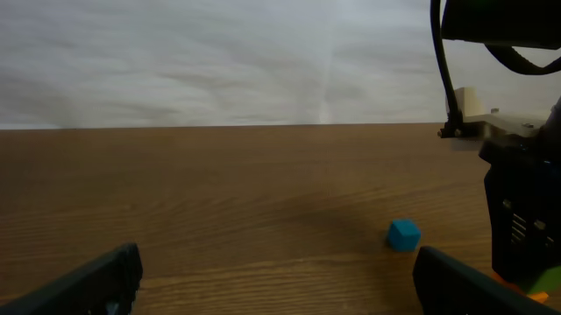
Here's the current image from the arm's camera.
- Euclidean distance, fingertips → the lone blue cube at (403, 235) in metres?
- roughly 0.285m
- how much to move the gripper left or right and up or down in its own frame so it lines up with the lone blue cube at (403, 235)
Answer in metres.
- 0.139m right; 0.155m down
